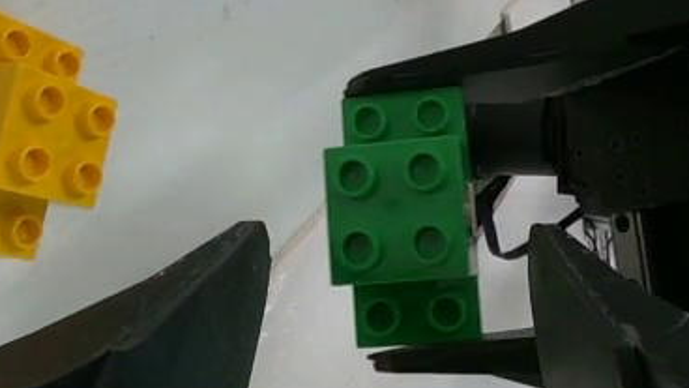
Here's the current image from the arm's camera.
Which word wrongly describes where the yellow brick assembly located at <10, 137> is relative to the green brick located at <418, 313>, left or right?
Right.
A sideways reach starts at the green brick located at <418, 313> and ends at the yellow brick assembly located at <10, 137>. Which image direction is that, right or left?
Left.
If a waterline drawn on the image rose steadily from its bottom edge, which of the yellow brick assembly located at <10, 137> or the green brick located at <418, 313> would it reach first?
The green brick.
